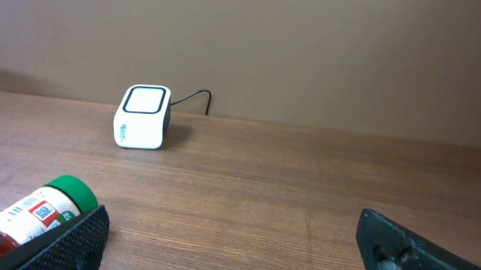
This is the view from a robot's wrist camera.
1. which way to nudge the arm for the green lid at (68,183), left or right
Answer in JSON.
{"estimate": "left"}
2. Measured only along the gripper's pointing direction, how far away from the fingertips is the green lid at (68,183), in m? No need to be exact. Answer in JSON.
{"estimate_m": 0.16}
